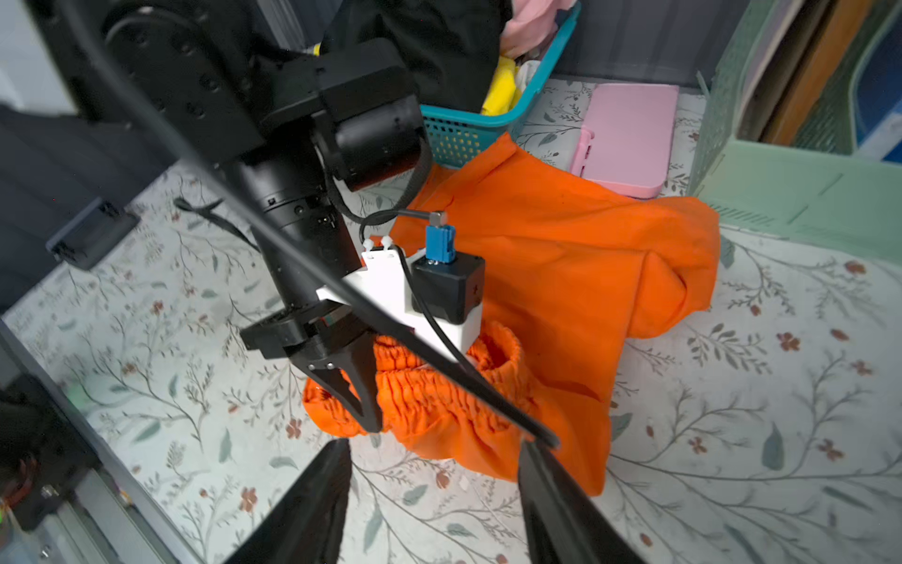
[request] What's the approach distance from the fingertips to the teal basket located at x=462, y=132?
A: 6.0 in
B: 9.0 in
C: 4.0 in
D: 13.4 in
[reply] D
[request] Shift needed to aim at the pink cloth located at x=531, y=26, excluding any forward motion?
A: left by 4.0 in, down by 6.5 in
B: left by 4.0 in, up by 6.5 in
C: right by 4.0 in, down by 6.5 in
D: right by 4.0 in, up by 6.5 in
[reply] D
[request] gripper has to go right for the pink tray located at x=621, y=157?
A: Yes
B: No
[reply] A
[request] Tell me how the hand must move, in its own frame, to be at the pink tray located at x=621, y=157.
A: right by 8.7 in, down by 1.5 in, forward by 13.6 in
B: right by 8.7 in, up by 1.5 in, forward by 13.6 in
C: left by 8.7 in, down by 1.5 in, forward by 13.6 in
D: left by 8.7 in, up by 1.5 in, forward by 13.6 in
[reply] B
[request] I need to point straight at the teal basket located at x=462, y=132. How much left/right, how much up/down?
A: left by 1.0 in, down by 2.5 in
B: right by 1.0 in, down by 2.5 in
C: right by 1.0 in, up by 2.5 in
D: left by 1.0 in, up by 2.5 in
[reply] C
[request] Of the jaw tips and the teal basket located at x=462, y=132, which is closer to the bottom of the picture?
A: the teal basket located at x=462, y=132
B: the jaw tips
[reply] B
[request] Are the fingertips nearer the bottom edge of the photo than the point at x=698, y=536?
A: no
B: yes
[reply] A
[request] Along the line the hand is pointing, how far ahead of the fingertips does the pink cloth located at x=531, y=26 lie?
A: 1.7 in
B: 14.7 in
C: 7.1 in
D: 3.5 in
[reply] B
